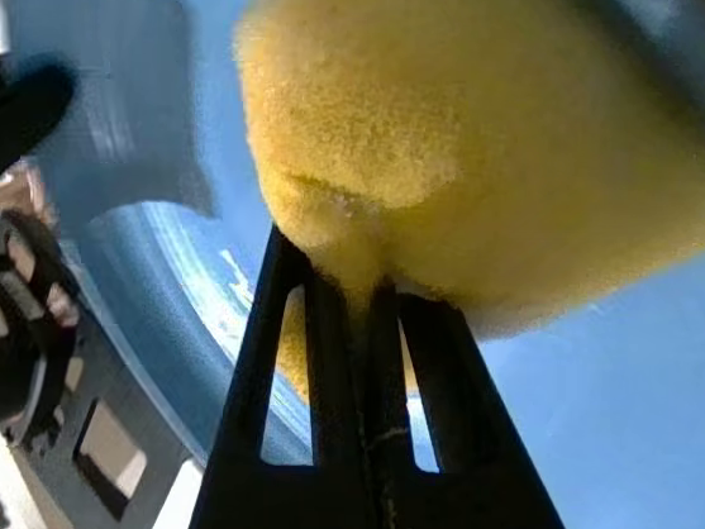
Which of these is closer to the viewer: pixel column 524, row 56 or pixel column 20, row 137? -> pixel column 524, row 56
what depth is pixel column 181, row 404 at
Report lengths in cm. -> about 23.5 cm
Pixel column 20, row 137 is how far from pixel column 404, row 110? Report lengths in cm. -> about 12.7 cm
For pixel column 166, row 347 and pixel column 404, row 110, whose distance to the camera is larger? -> pixel column 166, row 347
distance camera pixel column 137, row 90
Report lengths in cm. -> about 20.0 cm
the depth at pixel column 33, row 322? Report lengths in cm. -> about 44.8 cm
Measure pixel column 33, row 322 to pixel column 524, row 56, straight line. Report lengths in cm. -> about 40.4 cm
